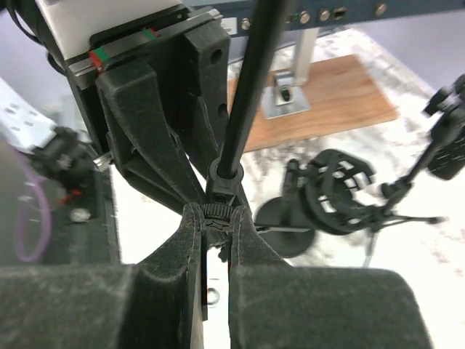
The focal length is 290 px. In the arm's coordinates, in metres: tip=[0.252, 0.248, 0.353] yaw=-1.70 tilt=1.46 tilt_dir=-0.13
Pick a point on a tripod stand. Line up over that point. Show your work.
Tripod stand: at (338, 214)
Going straight down, the gripper lands at: (222, 213)
Gap right in the picture ≈ 0.115 m
Gap up in the picture ≈ 0.075 m
Picture right, in the arm's axes = (cos(yaw), sin(yaw)) = (cos(-1.70), sin(-1.70)) = (-0.129, -0.992)
Picture up, in the arm's axes = (-sin(yaw), cos(yaw)) = (0.992, -0.129)
Move = gap right * picture right + gap up * picture up = 0.115 * (-0.129, -0.992) + 0.075 * (0.992, -0.129) = (0.060, -0.124) m
Target = tip + move = (0.252, 0.248) + (0.060, -0.124) = (0.312, 0.124) m
Length of the move = sqrt(0.060^2 + (-0.124)^2) = 0.138 m
Already lined up (within 0.02 m)? 0.138 >= 0.02, so no
